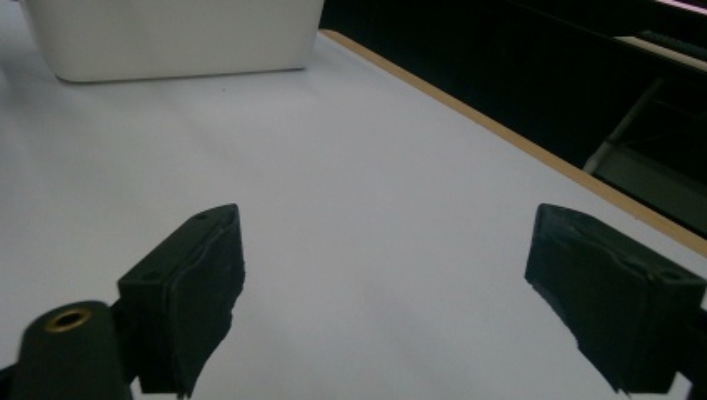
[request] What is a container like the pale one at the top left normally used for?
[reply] It is normally used for holding or storing things.
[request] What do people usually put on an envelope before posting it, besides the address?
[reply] A postage stamp
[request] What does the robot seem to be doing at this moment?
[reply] Holding its open gripper over a table
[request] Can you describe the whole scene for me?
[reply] Two dark gripper fingers are held apart over a white tabletop with a light brown edge. The lower part of a pale container is visible at the top left. The area beyond the table is mostly dark.
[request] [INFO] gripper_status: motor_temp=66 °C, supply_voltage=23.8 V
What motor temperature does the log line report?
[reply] The log line reports a motor temperature of 66 °C.
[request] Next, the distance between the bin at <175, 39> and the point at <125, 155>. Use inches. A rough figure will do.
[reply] The direct distance between the bin at <175, 39> and the point at <125, 155> works out to 6 inches.
